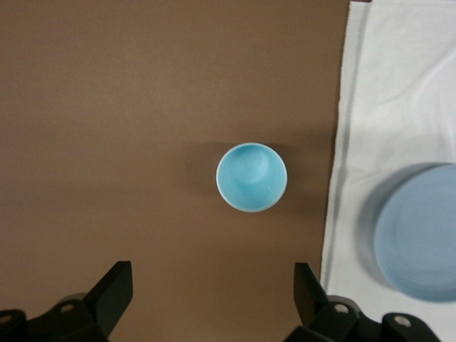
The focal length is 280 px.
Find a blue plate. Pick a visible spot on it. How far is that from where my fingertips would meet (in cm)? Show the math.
Where the fingertips would meet: at (212, 278), depth ≈ 16.4 cm
Blue plate: at (420, 232), depth ≈ 38.1 cm
Forward = object depth − fingertip depth = 38.1 − 16.4 = 21.7 cm
Right of the fingertips ≈ 27.6 cm
Down from the fingertips ≈ 1.9 cm
Straight-line distance = √(forward² + right² + down²) = √(21.7² + 27.6² + 1.9²) = 35.2 cm
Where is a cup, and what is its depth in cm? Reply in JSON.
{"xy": [251, 178], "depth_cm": 37.4}
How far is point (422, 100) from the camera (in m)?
0.351
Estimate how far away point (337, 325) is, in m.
0.096
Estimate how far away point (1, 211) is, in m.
0.400
